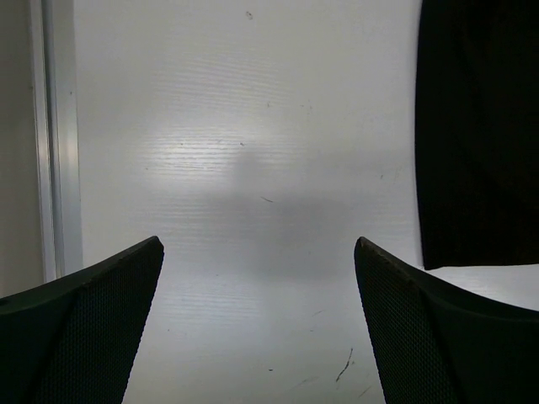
Does the TCP fall short of the black cloth at pixel <477, 48> after 4 inches along its heading?
=> Yes
Would you say the black cloth at pixel <477, 48> is left or right of the gripper? Use a full sentence.
=> Relative to the gripper, the black cloth at pixel <477, 48> is on the right.
